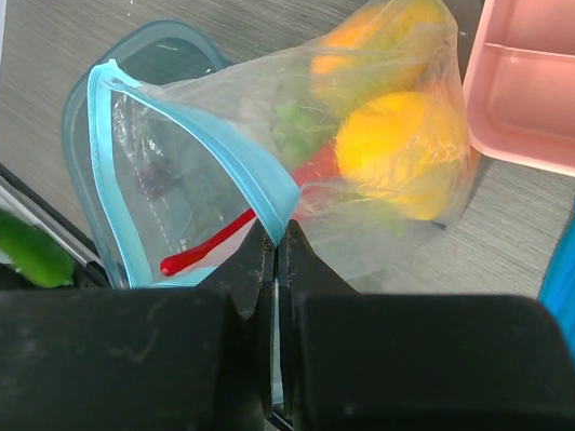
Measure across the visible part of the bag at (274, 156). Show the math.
Real size ~ 22.6 cm
Opposite edges: (103, 209), (461, 99)
Size in the image = sqrt((461 - 103)**2 + (209 - 99)**2) = 375 px
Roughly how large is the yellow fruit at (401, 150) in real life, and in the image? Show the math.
Real size ~ 7.5 cm
Opposite edges: (378, 198), (430, 94)
Size in the image = sqrt((430 - 378)**2 + (198 - 94)**2) = 116 px
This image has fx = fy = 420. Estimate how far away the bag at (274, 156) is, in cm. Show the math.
Distance = focal length * real size / size in the image = 420 * 22.6 / 375 = 25.3 cm
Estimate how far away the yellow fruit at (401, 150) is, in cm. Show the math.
Distance = focal length * real size / size in the image = 420 * 7.5 / 116 = 27.2 cm
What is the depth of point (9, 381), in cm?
3.1
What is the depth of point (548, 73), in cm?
29.9
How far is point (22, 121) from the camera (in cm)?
63.2
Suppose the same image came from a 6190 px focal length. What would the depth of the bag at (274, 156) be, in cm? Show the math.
Distance = focal length * real size / size in the image = 6190 * 22.6 / 375 = 373.1 cm
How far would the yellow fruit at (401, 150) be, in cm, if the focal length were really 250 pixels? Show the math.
Distance = focal length * real size / size in the image = 250 * 7.5 / 116 = 16.2 cm
